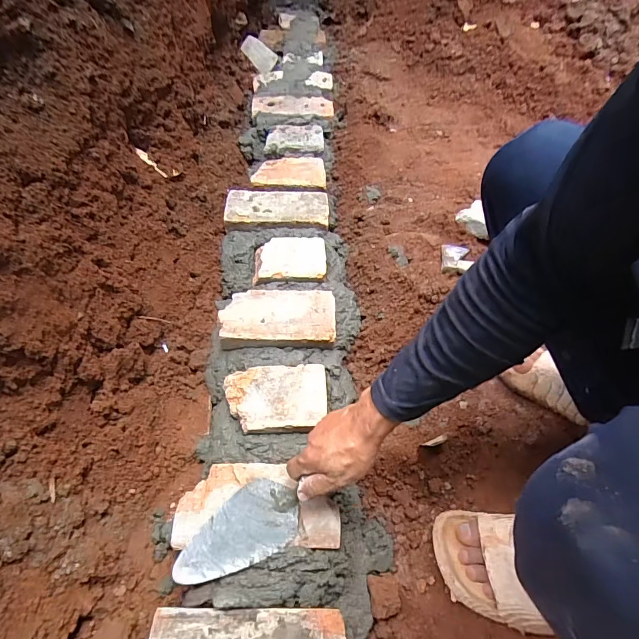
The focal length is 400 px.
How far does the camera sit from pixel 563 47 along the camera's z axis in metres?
1.411

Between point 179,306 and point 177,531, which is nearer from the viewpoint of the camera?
point 177,531

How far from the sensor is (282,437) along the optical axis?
58.8 cm

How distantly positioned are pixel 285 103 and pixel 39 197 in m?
0.800

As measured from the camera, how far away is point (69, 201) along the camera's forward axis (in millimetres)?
589

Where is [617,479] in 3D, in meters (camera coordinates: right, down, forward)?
(0.127, 0.068, 0.168)

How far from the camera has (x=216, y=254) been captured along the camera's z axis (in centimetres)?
83.9

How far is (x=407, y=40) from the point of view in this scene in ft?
4.543

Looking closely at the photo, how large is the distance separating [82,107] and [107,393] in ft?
1.413

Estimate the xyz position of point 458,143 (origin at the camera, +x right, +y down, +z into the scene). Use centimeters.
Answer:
(39.7, -49.9, 117.9)

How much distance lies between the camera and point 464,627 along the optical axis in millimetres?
466

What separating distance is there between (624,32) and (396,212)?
1140mm

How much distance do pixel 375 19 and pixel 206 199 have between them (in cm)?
101.7

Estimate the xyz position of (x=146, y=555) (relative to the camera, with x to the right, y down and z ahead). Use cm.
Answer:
(-23.0, 31.5, 51.1)

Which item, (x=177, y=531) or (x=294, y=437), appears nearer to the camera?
(x=177, y=531)

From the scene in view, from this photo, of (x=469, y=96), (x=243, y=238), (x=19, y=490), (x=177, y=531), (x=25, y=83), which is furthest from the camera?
(x=469, y=96)

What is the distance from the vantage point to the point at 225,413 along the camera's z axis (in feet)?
2.053

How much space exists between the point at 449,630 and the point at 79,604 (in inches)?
17.26

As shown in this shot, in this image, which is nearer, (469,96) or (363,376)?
(363,376)

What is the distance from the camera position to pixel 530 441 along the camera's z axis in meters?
0.599

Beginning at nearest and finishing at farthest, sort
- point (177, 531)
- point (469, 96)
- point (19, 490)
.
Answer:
point (19, 490)
point (177, 531)
point (469, 96)

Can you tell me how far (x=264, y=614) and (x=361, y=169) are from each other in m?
0.958

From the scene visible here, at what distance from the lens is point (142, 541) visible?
0.517m
